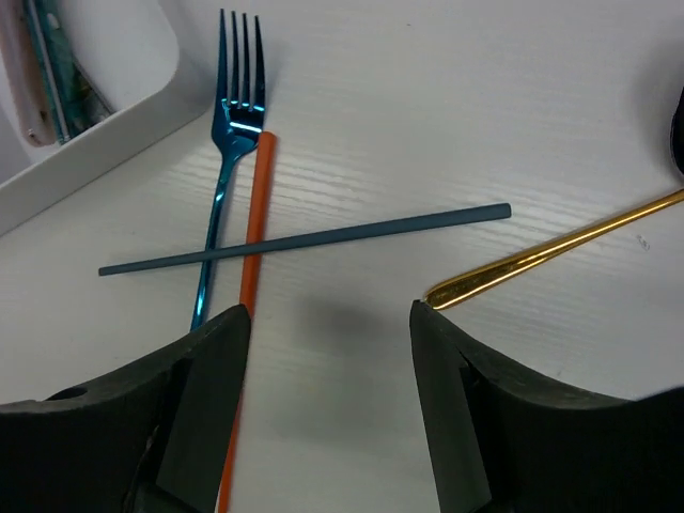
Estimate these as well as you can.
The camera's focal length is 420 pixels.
To line up with the blue utensil near <490, 213>, the gripper must shift right.
Measured along the approach axis, the fingertips are short of the white tray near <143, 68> by 0.113 m.
Along the camera's viewing axis, the gold utensil near <450, 293> is 0.189 m out.
Measured along the approach axis, the fingertips are short of the blue utensil near <490, 213> by 0.052 m.
For alignment with the gold utensil near <450, 293>, the direction of travel is right.
